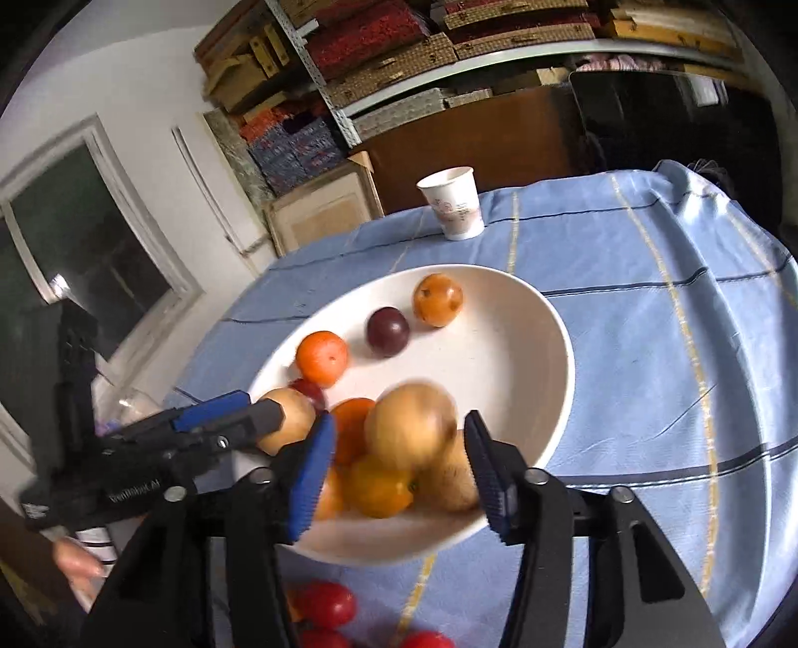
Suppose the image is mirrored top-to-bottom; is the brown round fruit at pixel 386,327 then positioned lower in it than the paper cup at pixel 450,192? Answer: No
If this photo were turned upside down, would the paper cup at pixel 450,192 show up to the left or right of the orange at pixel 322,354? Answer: Left
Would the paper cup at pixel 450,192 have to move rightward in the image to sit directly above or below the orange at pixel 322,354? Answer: No
